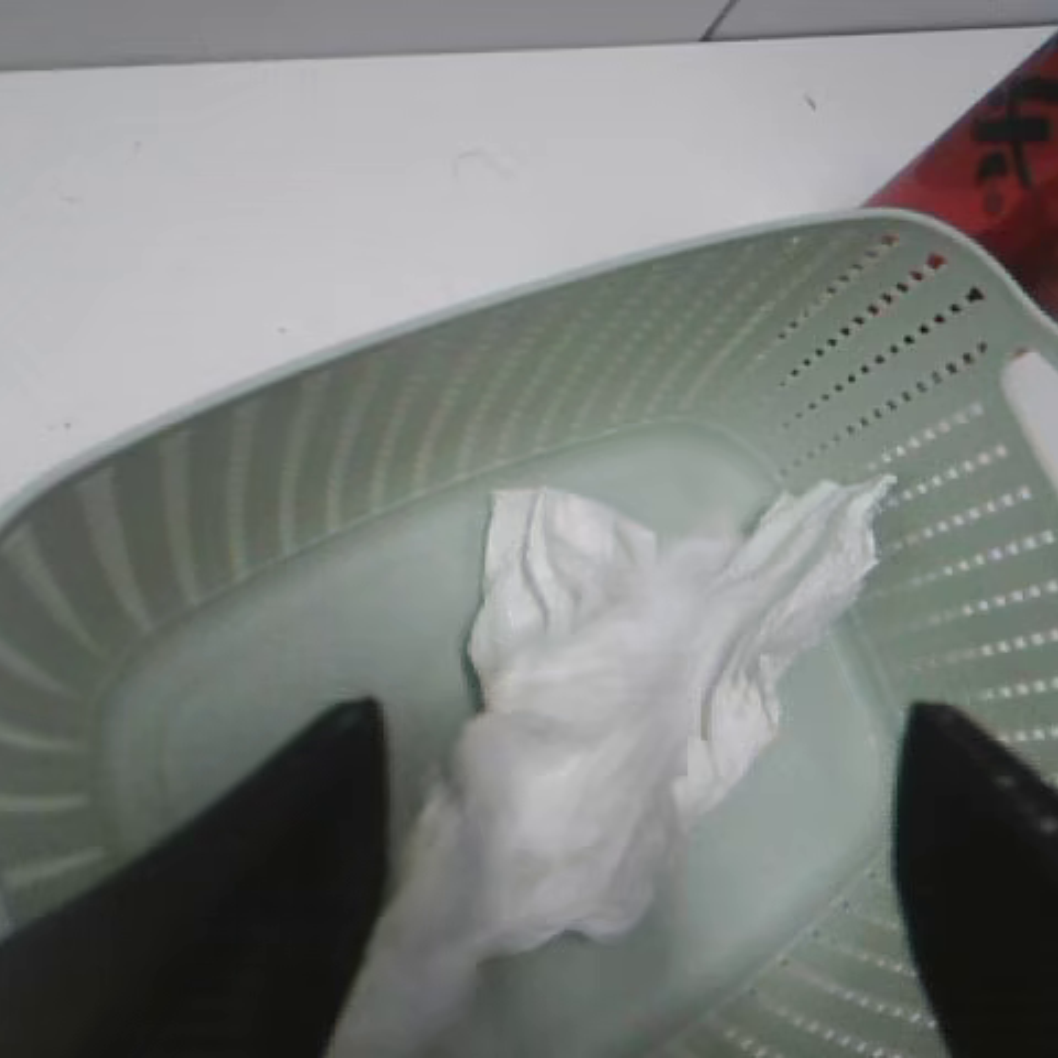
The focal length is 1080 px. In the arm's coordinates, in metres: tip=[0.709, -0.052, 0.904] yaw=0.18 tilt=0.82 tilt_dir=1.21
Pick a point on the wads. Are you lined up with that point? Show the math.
Wads: at (642, 708)
Where the gripper would land if it went straight down: (322, 805)
Offset right in the picture ≈ 0.061 m
Offset up in the picture ≈ 0.021 m
Picture right, in the arm's axes = (cos(yaw), sin(yaw)) = (cos(0.18), sin(0.18)) = (0.984, 0.179)
Picture up, in the arm's axes = (-sin(yaw), cos(yaw)) = (-0.179, 0.984)
Move = offset right · picture right + offset up · picture up = 0.061 · (0.984, 0.179) + 0.021 · (-0.179, 0.984) = (0.056, 0.032) m
Target = tip + move = (0.709, -0.052) + (0.056, 0.032) = (0.765, -0.020) m
Distance to move = √(0.056² + 0.032²) = 0.064 m
Lined up (within 0.02 m)? 0.064 ≥ 0.02, so no
